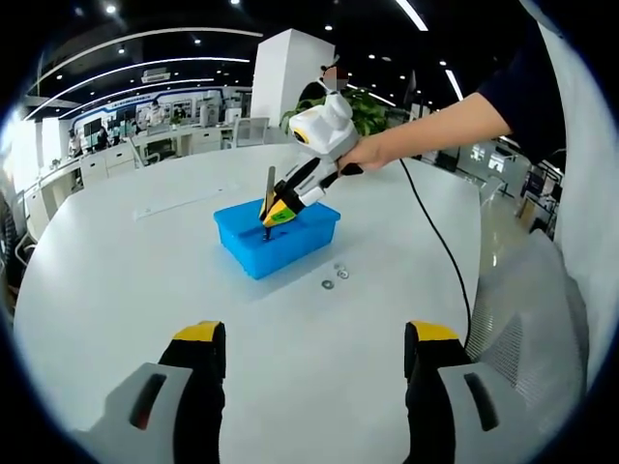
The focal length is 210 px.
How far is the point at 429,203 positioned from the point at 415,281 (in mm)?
434

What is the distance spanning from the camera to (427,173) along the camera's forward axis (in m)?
1.08

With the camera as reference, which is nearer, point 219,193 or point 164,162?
point 219,193

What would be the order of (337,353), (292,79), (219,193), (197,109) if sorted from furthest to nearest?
1. (197,109)
2. (292,79)
3. (219,193)
4. (337,353)

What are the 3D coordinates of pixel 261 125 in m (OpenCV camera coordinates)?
(-0.680, -1.405, 2.348)

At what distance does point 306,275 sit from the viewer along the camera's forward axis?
27.2 centimetres

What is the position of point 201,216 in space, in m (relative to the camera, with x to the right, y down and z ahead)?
(-0.227, -0.034, 0.370)

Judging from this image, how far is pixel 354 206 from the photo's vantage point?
1.596 ft

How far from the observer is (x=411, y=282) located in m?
0.28

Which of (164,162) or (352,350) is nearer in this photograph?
(352,350)

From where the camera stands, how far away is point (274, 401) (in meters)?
0.13

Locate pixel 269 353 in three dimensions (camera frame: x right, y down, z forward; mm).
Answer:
(-43, 118, 171)

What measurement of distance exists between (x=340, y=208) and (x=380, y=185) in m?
0.29

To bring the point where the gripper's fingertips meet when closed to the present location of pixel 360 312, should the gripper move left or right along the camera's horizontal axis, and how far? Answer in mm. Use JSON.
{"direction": "right", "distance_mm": 52}

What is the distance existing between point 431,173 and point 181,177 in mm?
1348

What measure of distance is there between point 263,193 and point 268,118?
7.650 feet

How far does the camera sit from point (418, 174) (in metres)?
1.00

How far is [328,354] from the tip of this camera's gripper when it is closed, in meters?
0.09

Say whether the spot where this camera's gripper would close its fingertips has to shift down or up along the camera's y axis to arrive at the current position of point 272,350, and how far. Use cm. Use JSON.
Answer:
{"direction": "down", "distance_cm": 5.8}

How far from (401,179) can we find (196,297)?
86.4cm

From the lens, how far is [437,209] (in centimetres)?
56.3

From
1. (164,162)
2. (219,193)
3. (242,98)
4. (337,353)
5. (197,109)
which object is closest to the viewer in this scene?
(337,353)

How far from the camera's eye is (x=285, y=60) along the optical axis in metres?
2.29

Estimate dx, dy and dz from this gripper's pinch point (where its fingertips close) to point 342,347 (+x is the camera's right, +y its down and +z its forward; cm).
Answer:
(2.7, 6.0, 7.0)

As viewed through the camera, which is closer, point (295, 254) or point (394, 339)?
point (394, 339)

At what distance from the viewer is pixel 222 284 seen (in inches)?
9.29

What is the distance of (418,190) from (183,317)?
797 millimetres
